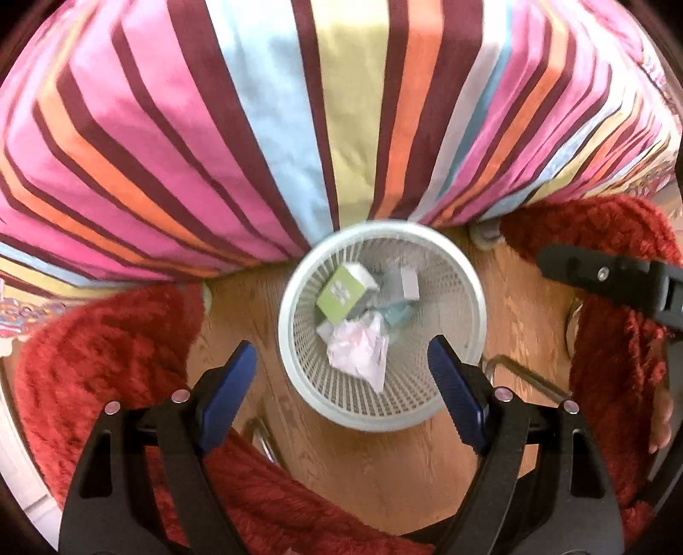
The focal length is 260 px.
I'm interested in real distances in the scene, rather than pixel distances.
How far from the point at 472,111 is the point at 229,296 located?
0.518 meters

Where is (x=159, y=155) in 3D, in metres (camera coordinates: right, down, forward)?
(-0.093, -0.063, 0.099)

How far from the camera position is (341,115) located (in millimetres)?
117

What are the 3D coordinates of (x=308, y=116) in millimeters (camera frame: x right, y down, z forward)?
(-16, -80, 112)

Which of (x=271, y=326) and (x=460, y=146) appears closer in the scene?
(x=460, y=146)

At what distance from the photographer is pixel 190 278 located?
0.318 meters

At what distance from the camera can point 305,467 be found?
1.602ft

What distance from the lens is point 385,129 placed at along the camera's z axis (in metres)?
0.134

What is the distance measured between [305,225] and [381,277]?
213 millimetres

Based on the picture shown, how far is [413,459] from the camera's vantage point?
1.652ft

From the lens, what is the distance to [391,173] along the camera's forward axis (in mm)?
179

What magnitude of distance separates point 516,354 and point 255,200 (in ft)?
2.165

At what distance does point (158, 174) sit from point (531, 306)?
0.737 metres

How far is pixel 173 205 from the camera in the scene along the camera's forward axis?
5.60 inches

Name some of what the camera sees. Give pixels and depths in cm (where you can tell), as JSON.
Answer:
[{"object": "striped bedspread", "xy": [255, 127], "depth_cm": 10.8}, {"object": "crumpled white wrapper", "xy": [361, 348], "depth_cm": 36.7}, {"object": "round white mesh wastebasket", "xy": [465, 308]}, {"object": "wooden floor", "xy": [384, 469], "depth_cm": 49.8}, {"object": "green-and-white box", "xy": [341, 293], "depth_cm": 38.0}]

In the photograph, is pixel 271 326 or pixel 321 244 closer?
pixel 321 244

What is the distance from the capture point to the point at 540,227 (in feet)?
1.009

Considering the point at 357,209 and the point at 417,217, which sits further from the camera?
the point at 417,217
